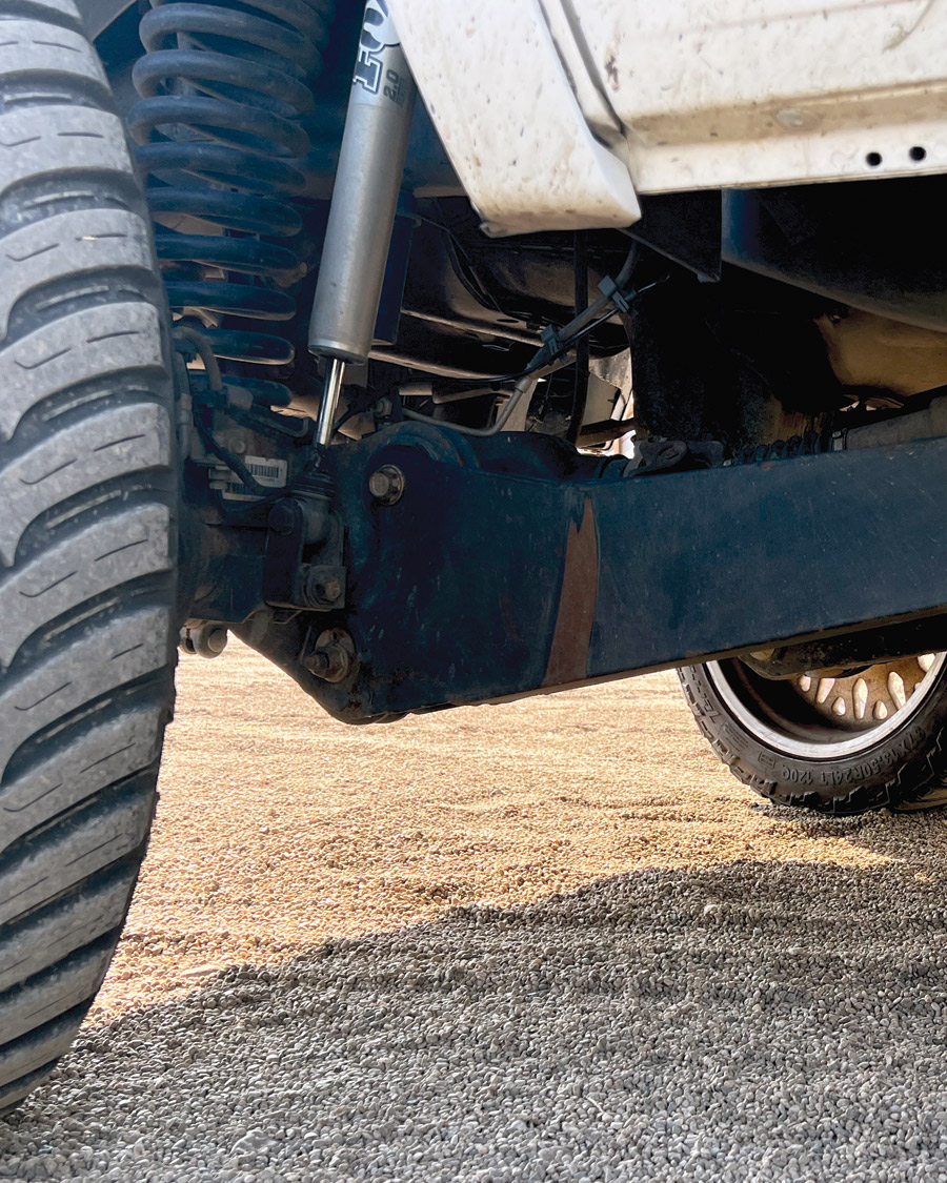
The estimated depth of the white label sticker from the camera is 1.5 metres.
The estimated depth of the spot at pixel (460, 673) from the camera is 1.5 metres.
The estimated depth of the black cable at pixel (583, 339) from the camera is 1.6 metres.
The estimated depth of the spot at pixel (196, 199) from the camera is 1.5 metres.
The estimated depth of the spot at pixel (703, 129) from the camera is 1.2 metres.
